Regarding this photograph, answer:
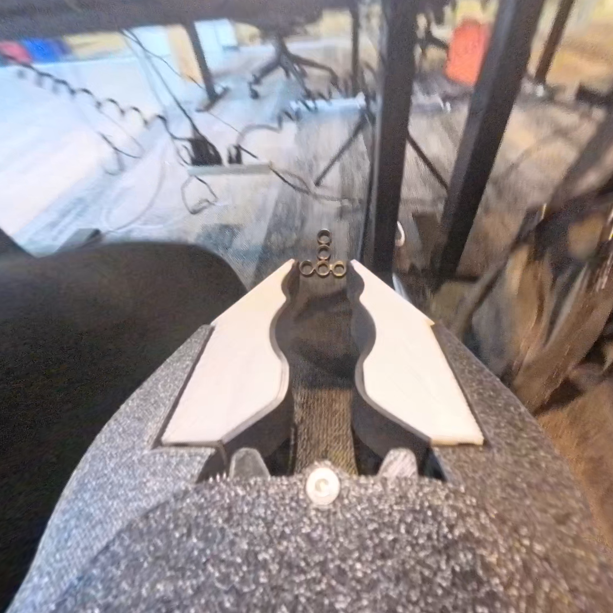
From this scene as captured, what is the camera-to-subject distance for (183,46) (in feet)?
6.346

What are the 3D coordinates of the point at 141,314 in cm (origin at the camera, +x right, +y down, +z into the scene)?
(-9.9, 0.4, 18.9)

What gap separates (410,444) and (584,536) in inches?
1.17

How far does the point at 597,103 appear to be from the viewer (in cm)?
145.1

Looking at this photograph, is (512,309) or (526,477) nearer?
(526,477)

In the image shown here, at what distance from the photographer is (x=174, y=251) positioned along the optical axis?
220mm

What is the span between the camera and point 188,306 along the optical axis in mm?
212

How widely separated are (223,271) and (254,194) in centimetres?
110.2

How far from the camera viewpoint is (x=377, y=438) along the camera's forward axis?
0.241 feet

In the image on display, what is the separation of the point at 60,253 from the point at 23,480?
0.119 metres

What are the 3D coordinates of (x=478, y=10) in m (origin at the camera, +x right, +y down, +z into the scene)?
(1.068, -1.841, 1.705)

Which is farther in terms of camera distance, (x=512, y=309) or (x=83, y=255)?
(x=512, y=309)

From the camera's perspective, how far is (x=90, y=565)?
0.153 feet

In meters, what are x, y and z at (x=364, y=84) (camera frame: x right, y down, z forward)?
(0.369, -1.413, 1.817)

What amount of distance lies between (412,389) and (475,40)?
2.647 m

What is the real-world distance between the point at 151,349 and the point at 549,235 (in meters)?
0.376

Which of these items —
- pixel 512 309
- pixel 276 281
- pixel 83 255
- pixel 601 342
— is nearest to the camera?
pixel 276 281

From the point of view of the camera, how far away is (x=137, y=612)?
4.2 cm

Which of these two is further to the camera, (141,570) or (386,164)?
(386,164)

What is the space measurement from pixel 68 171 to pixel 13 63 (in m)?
0.898

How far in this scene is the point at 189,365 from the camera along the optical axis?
8.3cm

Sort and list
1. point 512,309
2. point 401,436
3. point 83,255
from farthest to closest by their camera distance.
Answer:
point 512,309 → point 83,255 → point 401,436

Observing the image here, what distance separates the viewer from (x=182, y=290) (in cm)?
21.2
